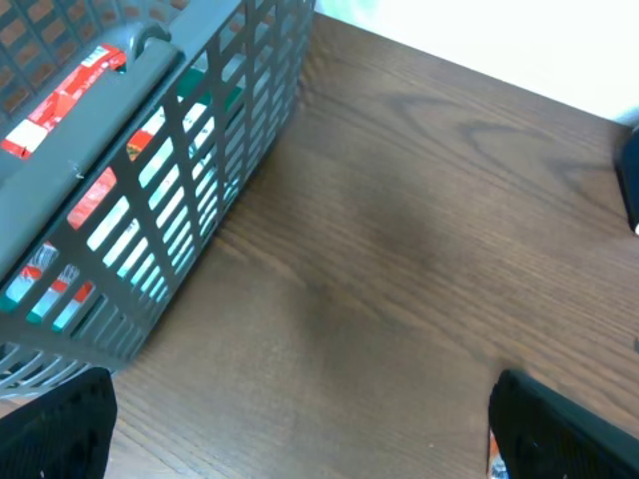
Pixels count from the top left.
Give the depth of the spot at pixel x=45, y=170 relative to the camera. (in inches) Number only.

4.6

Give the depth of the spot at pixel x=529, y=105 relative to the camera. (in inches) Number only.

20.9

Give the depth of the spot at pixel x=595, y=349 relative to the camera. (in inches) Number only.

16.1

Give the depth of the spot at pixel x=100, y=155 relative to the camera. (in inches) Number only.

5.0

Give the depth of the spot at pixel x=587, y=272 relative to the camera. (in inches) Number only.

17.4

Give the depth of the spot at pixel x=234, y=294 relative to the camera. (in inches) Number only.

15.5

